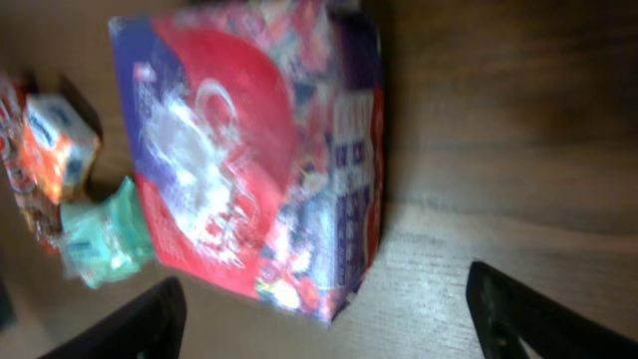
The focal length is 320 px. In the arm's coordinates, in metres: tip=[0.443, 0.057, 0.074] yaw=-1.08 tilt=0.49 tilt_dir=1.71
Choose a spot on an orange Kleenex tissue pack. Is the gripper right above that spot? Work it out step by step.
Orange Kleenex tissue pack: pixel (61, 141)
Spot straight below the gripper: (363, 238)
Error right in the picture ≈ -0.241 m
Error up in the picture ≈ 0.021 m
Picture right, in the arm's axes = (cos(yaw), sin(yaw)) = (cos(-1.08), sin(-1.08)) = (0.471, -0.882)
Picture up, in the arm's axes = (-sin(yaw), cos(yaw)) = (0.882, 0.471)
Move = error right × picture right + error up × picture up = -0.241 × (0.471, -0.882) + 0.021 × (0.882, 0.471) = (-0.095, 0.222) m
Goal = tip + move = (0.443, 0.057) + (-0.095, 0.222) = (0.348, 0.279) m
Length of the move = √((-0.095)² + 0.222²) = 0.241 m
Lined up (within 0.02 m)? 0.241 ≥ 0.02, so no
